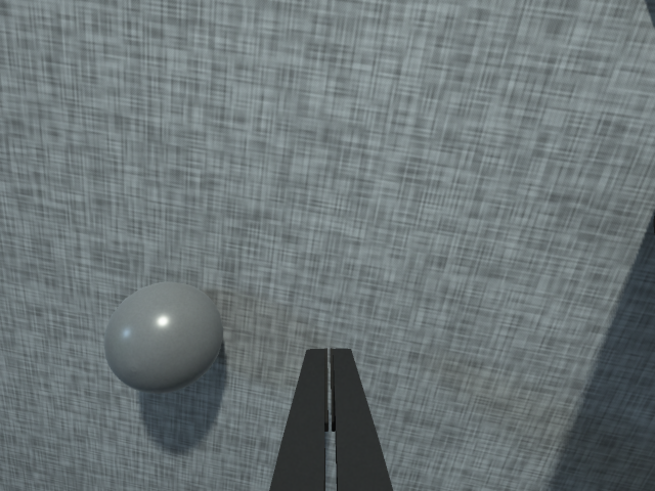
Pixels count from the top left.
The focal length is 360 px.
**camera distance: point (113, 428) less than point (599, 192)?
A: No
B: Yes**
A

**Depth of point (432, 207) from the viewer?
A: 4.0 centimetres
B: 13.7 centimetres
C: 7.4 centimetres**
B

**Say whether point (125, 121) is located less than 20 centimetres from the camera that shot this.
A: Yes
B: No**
A

